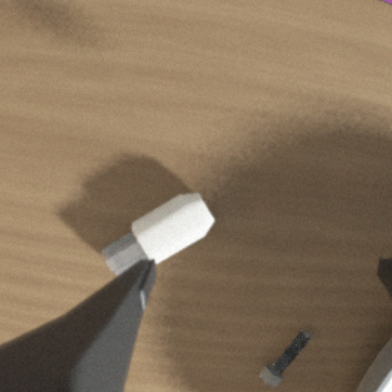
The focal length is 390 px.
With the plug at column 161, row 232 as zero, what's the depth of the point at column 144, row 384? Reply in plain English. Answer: 0.022 m farther.
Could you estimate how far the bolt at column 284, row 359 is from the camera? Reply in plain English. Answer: Somewhere near 0.151 m.
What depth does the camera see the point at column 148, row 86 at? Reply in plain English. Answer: Looks like 0.142 m.
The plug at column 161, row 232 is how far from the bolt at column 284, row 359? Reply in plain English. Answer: roughly 0.077 m
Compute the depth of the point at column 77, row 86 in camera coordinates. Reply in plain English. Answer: Estimated at 0.141 m.
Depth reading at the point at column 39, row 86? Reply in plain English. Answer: Around 0.140 m.
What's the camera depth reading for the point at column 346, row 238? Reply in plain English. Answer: The depth is 0.153 m.
